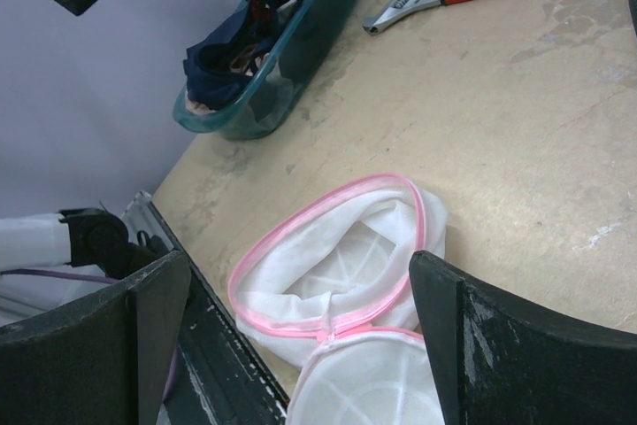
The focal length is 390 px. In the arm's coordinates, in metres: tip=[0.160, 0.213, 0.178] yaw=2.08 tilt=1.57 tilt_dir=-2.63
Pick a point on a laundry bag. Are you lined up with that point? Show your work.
Laundry bag: at (318, 282)
Spot straight below the gripper: (463, 366)
Gap right in the picture ≈ -0.108 m
Gap up in the picture ≈ 0.096 m
Picture right, in the arm's axes = (cos(yaw), sin(yaw)) = (cos(2.08), sin(2.08)) = (-0.487, 0.873)
Picture up, in the arm's axes = (-sin(yaw), cos(yaw)) = (-0.873, -0.487)
Move = gap right · picture right + gap up · picture up = -0.108 · (-0.487, 0.873) + 0.096 · (-0.873, -0.487) = (-0.031, -0.141) m
New position = tip + move = (0.160, 0.213) + (-0.031, -0.141) = (0.129, 0.072) m
Length of the move = √((-0.031)² + (-0.141)²) = 0.144 m
Lined up (within 0.02 m)? 0.144 ≥ 0.02, so no
